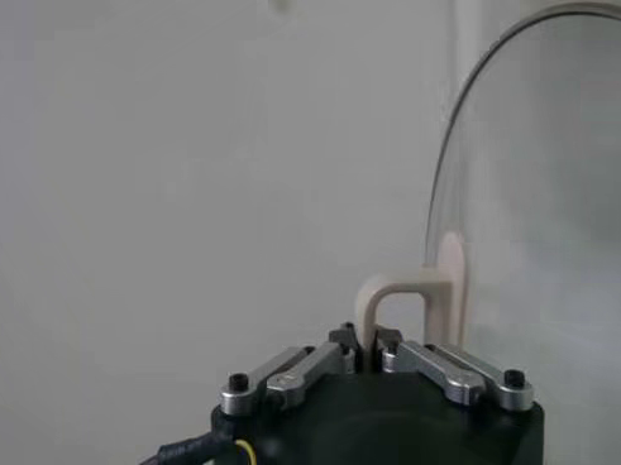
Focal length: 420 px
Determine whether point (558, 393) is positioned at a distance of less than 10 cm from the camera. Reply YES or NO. NO
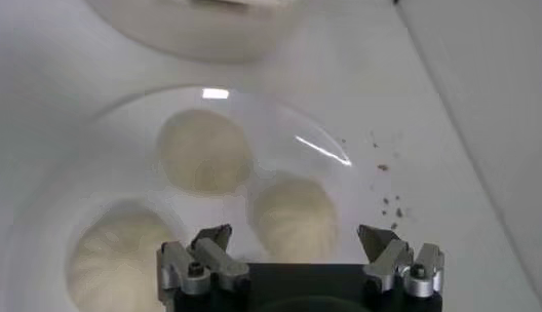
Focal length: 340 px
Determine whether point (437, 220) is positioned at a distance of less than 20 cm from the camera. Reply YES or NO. NO
